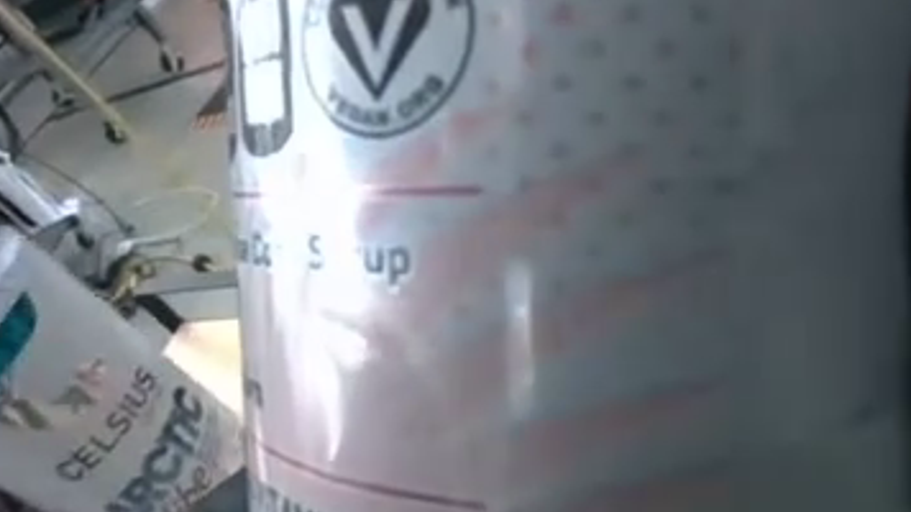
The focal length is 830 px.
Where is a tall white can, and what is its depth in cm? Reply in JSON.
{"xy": [582, 19], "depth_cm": 4.7}
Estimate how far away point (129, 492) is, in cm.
7.6
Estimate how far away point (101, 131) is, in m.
3.986
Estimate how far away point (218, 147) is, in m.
3.189
